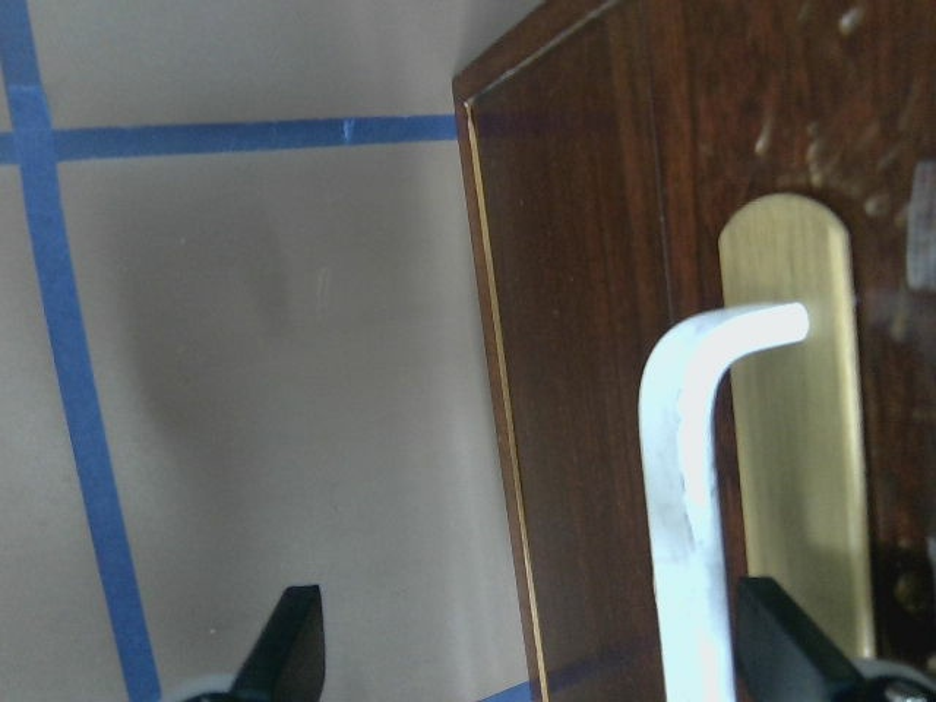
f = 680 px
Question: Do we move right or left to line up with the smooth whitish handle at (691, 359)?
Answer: right

